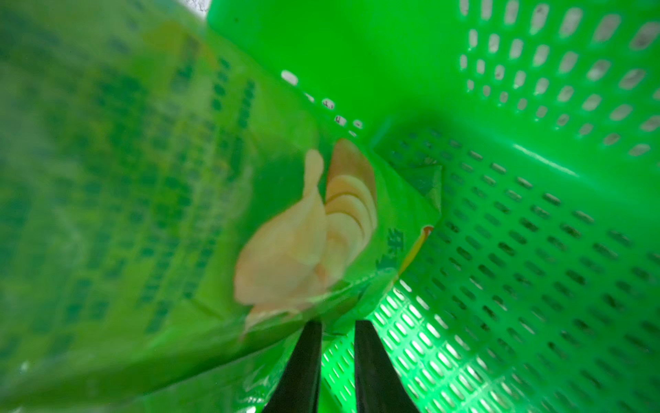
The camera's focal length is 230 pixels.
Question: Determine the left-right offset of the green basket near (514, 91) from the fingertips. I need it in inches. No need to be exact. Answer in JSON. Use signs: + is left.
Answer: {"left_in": -3}

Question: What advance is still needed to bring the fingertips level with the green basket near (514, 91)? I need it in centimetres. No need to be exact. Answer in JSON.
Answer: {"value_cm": 4}

